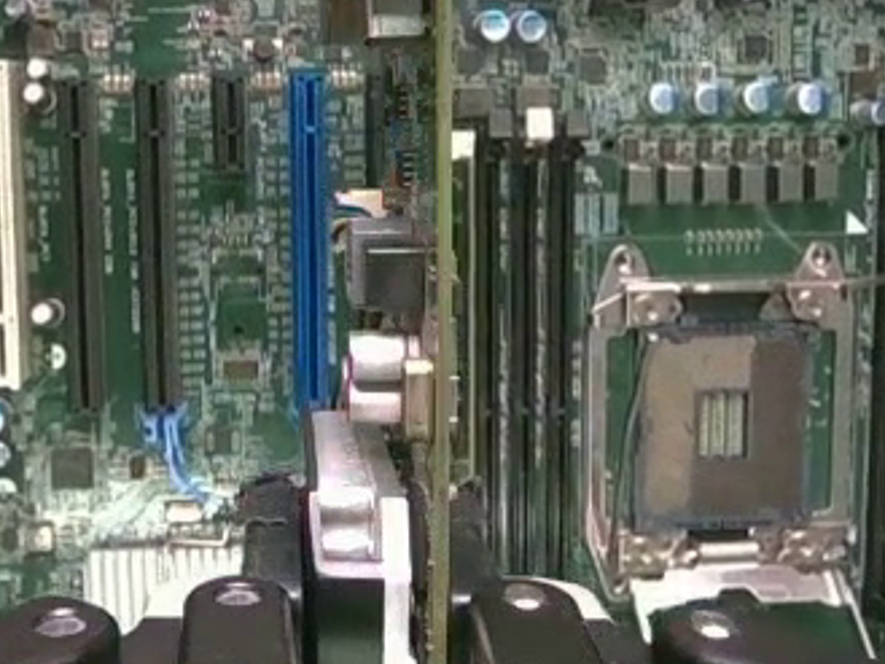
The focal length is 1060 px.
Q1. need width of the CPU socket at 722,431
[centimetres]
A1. ~7.6 centimetres

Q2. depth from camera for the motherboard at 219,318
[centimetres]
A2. ~29.0 centimetres

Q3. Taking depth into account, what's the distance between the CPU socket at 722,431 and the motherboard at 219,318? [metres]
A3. ~0.146 metres

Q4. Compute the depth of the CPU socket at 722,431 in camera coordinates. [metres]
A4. ~0.298 metres

